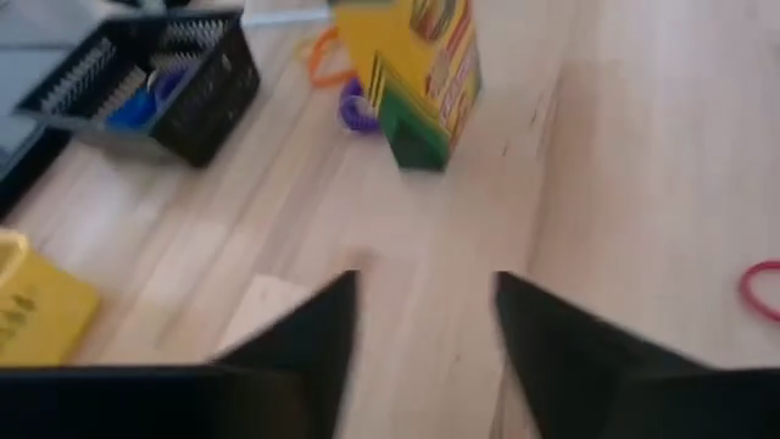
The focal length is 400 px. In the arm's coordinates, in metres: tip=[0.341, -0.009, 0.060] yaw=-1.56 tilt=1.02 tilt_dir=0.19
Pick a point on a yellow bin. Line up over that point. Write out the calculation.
Yellow bin: pixel (50, 300)
Spot straight below the gripper: (464, 362)
Offset right in the image ≈ -0.206 m
Offset up in the image ≈ 0.039 m
Image right, in the arm's axes = (cos(yaw), sin(yaw)) = (cos(-1.56), sin(-1.56)) = (0.011, -1.000)
Image up, in the arm's axes = (-sin(yaw), cos(yaw)) = (1.000, 0.011)
Move = offset right · image right + offset up · image up = -0.206 · (0.011, -1.000) + 0.039 · (1.000, 0.011) = (0.037, 0.206) m
Target = tip + move = (0.341, -0.009) + (0.037, 0.206) = (0.378, 0.197) m
Length of the move = √(0.037² + 0.206²) = 0.209 m
Lined up before moving (within 0.02 m)? 0.209 ≥ 0.02, so no
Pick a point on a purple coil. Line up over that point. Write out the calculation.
Purple coil: pixel (361, 122)
Spot straight below the gripper: (464, 362)
Offset right in the image ≈ -0.043 m
Offset up in the image ≈ 0.140 m
Image right, in the arm's axes = (cos(yaw), sin(yaw)) = (cos(-1.56), sin(-1.56)) = (0.011, -1.000)
Image up, in the arm's axes = (-sin(yaw), cos(yaw)) = (1.000, 0.011)
Move = offset right · image right + offset up · image up = -0.043 · (0.011, -1.000) + 0.140 · (1.000, 0.011) = (0.140, 0.045) m
Target = tip + move = (0.341, -0.009) + (0.140, 0.045) = (0.481, 0.036) m
Length of the move = √(0.140² + 0.045²) = 0.147 m
Lined up before moving (within 0.02 m)? 0.147 ≥ 0.02, so no
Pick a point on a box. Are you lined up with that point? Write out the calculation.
Box: pixel (407, 37)
Spot straight below the gripper: (464, 362)
Offset right in the image ≈ 0.002 m
Offset up in the image ≈ 0.095 m
Image right, in the arm's axes = (cos(yaw), sin(yaw)) = (cos(-1.56), sin(-1.56)) = (0.011, -1.000)
Image up, in the arm's axes = (-sin(yaw), cos(yaw)) = (1.000, 0.011)
Move = offset right · image right + offset up · image up = 0.002 · (0.011, -1.000) + 0.095 · (1.000, 0.011) = (0.095, -0.001) m
Target = tip + move = (0.341, -0.009) + (0.095, -0.001) = (0.436, -0.010) m
Length of the move = √(0.095² + (-0.001)²) = 0.095 m
Lined up (within 0.02 m)? 0.095 ≥ 0.02, so no
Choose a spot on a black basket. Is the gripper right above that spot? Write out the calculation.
Black basket: pixel (190, 42)
Spot straight below the gripper: (464, 362)
Offset right in the image ≈ -0.173 m
Offset up in the image ≈ 0.239 m
Image right, in the arm's axes = (cos(yaw), sin(yaw)) = (cos(-1.56), sin(-1.56)) = (0.011, -1.000)
Image up, in the arm's axes = (-sin(yaw), cos(yaw)) = (1.000, 0.011)
Move = offset right · image right + offset up · image up = -0.173 · (0.011, -1.000) + 0.239 · (1.000, 0.011) = (0.237, 0.176) m
Target = tip + move = (0.341, -0.009) + (0.237, 0.176) = (0.578, 0.167) m
Length of the move = √(0.237² + 0.176²) = 0.295 m
Lined up (within 0.02 m)? 0.295 ≥ 0.02, so no
